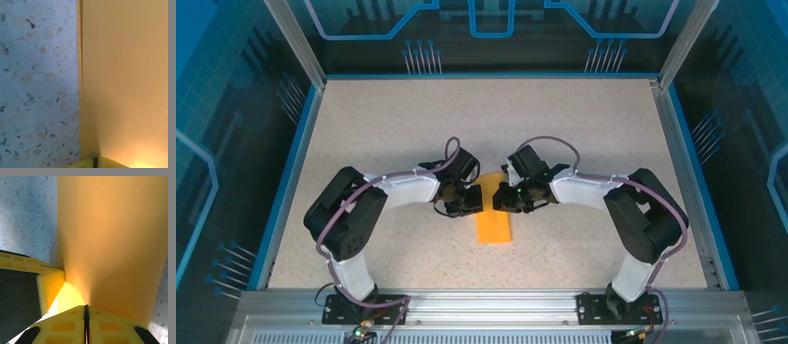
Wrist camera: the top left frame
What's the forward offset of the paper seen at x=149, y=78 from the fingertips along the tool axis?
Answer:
0.9 centimeters
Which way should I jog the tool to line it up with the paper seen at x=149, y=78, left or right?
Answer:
right
